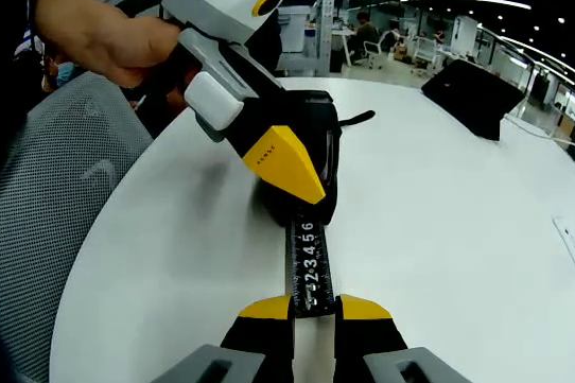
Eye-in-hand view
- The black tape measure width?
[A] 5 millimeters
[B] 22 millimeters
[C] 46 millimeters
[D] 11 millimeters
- [B]
